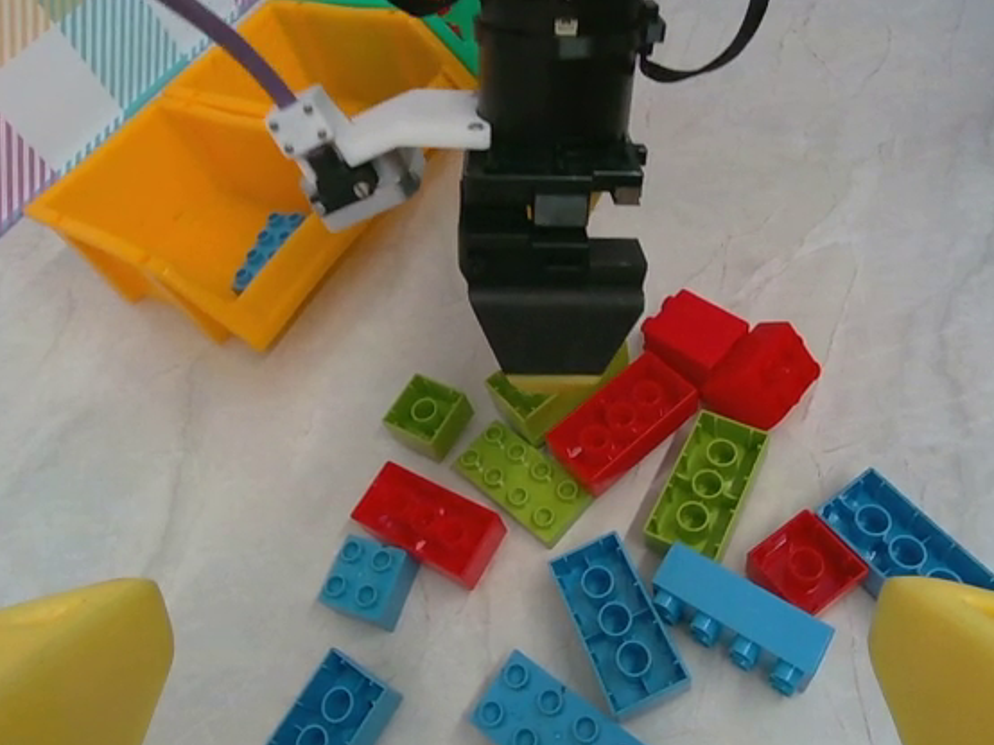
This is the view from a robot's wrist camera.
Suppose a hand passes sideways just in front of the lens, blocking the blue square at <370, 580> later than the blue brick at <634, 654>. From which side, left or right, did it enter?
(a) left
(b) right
b
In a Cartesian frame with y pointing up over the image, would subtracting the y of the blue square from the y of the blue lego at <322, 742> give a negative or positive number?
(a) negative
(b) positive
a
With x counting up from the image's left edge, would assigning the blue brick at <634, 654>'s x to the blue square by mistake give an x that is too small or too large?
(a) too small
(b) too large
b
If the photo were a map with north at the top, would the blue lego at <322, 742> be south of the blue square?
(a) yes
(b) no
a
